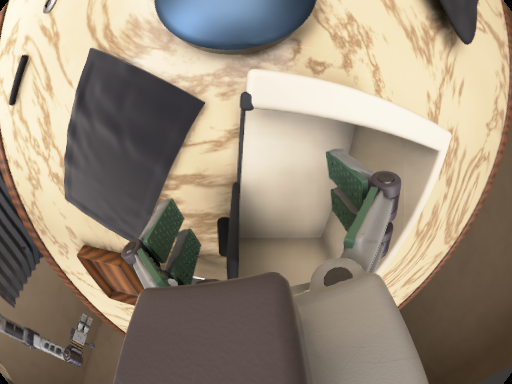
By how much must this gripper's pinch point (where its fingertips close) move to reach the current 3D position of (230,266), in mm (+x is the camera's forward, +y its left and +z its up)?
(-11, 18, -43)

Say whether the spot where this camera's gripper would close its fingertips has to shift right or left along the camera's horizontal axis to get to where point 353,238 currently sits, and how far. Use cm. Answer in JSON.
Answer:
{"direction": "right", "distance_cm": 3.2}

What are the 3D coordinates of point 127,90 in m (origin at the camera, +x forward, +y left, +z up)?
(0.158, 0.146, 0.115)

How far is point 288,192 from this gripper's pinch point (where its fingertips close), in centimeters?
10.7

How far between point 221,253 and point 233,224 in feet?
0.208

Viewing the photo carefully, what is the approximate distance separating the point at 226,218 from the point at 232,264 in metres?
0.072

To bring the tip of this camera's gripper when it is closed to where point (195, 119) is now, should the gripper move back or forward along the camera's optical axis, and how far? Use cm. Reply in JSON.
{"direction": "forward", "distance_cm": 5.2}

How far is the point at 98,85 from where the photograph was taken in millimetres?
145

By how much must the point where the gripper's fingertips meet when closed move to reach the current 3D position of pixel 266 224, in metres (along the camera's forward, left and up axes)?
(0.123, -0.015, -0.036)

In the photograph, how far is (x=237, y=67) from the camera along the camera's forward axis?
164 millimetres

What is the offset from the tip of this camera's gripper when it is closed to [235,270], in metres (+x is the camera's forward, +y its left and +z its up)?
(-0.008, 0.014, -0.047)

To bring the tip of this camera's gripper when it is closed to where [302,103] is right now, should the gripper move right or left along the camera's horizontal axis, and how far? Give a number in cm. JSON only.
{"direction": "right", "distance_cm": 1.9}

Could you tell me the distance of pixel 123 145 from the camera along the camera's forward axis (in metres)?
0.189

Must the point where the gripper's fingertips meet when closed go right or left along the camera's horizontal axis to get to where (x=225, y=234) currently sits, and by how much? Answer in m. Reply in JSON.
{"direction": "left", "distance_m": 0.030}

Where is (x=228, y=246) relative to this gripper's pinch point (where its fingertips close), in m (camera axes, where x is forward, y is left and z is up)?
(0.000, 0.020, -0.031)

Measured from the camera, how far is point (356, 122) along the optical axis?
0.245 feet

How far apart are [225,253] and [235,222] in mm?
60

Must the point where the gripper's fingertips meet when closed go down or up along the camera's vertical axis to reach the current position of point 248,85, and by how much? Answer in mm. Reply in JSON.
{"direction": "up", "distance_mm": 51}

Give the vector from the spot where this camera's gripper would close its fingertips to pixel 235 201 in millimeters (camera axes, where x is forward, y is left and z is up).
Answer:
(51, 20, 0)

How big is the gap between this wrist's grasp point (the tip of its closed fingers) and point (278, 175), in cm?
9.5
